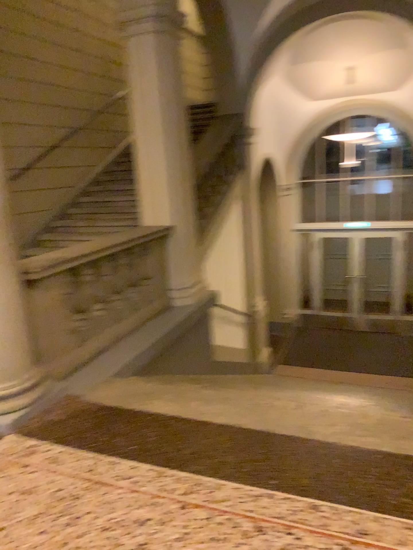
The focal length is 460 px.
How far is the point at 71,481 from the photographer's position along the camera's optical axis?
87.8 inches

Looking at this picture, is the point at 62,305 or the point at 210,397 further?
the point at 62,305

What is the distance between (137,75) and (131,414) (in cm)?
332

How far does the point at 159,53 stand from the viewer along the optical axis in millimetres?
4570

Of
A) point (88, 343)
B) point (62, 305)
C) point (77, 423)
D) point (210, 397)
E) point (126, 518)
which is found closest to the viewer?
point (126, 518)

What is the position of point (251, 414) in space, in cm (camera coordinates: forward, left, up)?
(270, -27, -86)

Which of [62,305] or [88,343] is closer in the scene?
[62,305]

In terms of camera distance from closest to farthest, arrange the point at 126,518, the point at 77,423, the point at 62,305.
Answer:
the point at 126,518, the point at 77,423, the point at 62,305

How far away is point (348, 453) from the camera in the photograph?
2303 mm

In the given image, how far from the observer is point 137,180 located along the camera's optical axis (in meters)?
4.78

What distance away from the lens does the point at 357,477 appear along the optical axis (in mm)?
2131

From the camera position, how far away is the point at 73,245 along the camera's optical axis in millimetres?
3711

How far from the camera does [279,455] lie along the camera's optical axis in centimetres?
232

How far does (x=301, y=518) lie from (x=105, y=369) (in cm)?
201

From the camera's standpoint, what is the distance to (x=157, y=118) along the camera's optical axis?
4.64 metres

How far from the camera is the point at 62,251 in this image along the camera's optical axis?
3516 millimetres

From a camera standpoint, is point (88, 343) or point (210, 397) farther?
point (88, 343)

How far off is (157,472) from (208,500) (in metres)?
0.32

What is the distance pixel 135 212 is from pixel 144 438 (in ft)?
9.27

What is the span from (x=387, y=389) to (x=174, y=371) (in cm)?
191

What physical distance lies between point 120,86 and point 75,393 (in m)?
3.10

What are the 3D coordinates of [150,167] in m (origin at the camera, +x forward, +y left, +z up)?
(4.73, 0.57, 1.05)

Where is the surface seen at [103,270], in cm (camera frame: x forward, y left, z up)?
(411, 92, -2)
